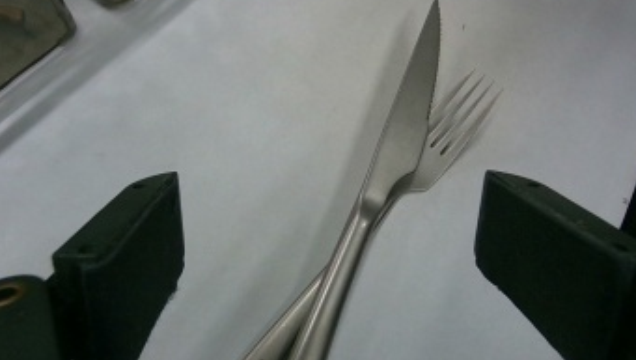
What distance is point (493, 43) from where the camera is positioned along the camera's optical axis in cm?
23.2

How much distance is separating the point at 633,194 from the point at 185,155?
0.220 metres

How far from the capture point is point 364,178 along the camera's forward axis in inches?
7.44

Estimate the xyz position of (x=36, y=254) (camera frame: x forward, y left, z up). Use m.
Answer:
(0.153, 0.111, -0.029)

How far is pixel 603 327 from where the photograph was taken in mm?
69

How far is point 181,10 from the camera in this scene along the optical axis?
0.206 meters

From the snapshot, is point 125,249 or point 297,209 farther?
point 297,209

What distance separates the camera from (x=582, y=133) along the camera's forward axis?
218 millimetres

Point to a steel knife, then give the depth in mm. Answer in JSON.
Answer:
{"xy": [407, 118], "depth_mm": 187}

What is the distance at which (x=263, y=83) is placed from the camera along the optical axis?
0.198m

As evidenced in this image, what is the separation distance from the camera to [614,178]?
211 mm

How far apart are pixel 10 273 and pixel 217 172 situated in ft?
0.288

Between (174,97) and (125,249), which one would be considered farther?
(174,97)

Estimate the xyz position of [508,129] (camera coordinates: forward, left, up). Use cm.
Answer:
(21.2, -9.7, 2.6)

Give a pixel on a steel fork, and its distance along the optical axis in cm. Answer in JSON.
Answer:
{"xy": [461, 114], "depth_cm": 21.0}

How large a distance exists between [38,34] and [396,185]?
0.172 metres

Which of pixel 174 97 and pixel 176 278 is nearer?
pixel 176 278

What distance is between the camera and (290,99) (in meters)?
0.197

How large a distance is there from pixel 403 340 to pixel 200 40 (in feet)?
0.554
